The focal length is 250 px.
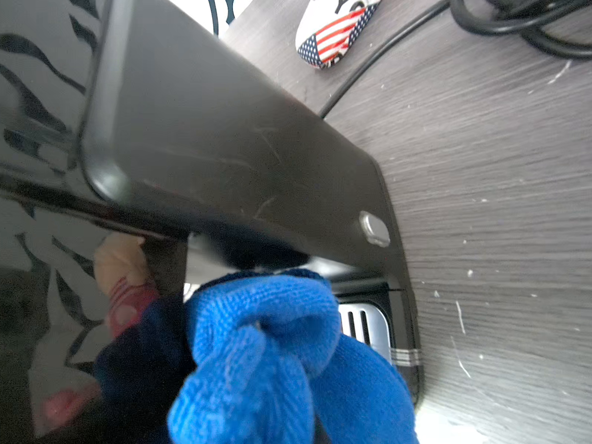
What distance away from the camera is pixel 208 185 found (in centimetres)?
7.9

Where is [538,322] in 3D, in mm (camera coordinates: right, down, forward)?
(119, 47, 143)

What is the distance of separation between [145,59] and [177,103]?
1.5 cm

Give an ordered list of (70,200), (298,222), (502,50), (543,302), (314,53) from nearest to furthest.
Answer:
(70,200)
(298,222)
(543,302)
(502,50)
(314,53)

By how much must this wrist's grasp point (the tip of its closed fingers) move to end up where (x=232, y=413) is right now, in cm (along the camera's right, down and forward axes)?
(0.1, -1.7, -4.7)

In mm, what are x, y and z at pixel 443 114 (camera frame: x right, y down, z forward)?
(100, -70, 191)

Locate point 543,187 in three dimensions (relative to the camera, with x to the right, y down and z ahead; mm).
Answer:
(128, -17, 152)

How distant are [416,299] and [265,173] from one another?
0.136 m

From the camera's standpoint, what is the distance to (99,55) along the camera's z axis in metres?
0.066

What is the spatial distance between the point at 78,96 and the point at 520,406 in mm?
221

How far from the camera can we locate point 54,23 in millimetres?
60

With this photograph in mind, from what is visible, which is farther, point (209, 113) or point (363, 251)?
point (363, 251)

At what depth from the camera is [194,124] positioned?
0.270 ft

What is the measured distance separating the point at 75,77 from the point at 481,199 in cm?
20.3

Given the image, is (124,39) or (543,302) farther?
(543,302)

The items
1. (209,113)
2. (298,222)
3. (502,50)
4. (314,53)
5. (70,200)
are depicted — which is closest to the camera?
(70,200)

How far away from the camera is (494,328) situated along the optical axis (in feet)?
0.500

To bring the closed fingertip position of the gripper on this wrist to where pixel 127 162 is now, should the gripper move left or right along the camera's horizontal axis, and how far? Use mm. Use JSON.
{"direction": "left", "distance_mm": 33}

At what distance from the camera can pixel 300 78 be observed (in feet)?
0.986

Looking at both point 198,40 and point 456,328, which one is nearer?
point 198,40

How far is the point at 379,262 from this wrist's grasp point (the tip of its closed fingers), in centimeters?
9.5

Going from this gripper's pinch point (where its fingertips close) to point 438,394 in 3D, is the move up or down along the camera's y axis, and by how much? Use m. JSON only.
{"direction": "down", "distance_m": 0.045}

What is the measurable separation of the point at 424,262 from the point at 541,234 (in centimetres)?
5.5

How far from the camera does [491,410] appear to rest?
0.146m

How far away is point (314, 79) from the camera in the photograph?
0.932 feet

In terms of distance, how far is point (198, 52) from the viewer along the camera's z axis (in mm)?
93

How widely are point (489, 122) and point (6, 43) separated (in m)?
0.224
